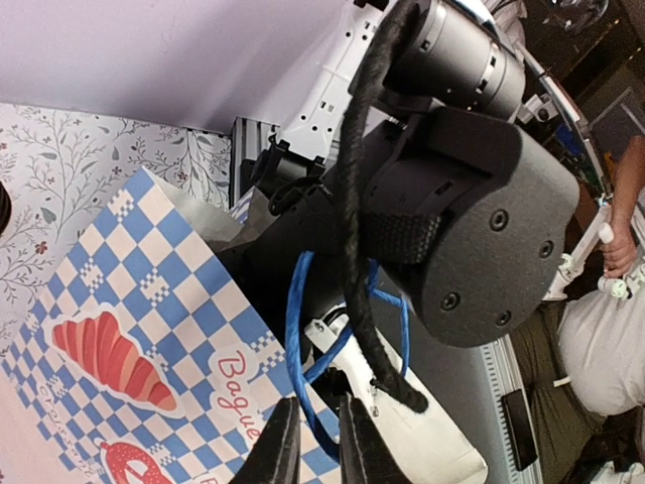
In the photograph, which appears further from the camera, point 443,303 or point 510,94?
point 510,94

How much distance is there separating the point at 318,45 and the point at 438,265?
1.806ft

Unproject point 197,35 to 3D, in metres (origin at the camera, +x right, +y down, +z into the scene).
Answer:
(-0.195, -0.320, 0.458)

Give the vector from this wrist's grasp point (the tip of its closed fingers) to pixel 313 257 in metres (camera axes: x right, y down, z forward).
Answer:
(-0.003, -0.043, 0.048)

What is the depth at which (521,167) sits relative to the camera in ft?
0.26

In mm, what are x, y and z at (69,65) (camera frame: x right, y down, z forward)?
(-423, -291, 423)

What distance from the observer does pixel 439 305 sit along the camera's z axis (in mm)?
92

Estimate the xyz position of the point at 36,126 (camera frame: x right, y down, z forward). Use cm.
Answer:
(-45.5, -17.8, 40.4)

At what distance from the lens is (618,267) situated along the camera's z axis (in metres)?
0.58

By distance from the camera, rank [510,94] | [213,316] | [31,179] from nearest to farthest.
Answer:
[213,316]
[510,94]
[31,179]

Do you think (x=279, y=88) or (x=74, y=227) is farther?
(x=279, y=88)

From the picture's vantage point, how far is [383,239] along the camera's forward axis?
96 mm

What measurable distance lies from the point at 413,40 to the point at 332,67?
245mm

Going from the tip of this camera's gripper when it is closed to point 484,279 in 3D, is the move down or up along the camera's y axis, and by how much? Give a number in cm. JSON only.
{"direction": "up", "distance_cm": 4.0}

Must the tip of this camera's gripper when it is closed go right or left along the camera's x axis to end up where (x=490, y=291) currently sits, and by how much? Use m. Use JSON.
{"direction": "right", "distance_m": 0.051}

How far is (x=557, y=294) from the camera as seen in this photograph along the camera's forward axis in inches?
31.07

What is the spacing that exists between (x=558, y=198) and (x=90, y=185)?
51.6 cm

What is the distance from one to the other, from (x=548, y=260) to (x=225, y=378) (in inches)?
4.72

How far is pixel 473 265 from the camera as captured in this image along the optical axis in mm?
88

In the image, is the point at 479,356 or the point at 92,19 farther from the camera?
the point at 479,356

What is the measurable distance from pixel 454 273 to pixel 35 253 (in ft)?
1.50

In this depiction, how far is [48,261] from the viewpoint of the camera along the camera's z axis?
13.07 inches

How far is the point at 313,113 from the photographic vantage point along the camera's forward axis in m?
0.37

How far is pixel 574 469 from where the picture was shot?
55.5 cm

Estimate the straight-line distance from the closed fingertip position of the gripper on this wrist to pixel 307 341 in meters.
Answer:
0.07

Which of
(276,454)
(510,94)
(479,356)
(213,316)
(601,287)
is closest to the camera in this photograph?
(276,454)

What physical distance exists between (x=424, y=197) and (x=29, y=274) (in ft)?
1.45
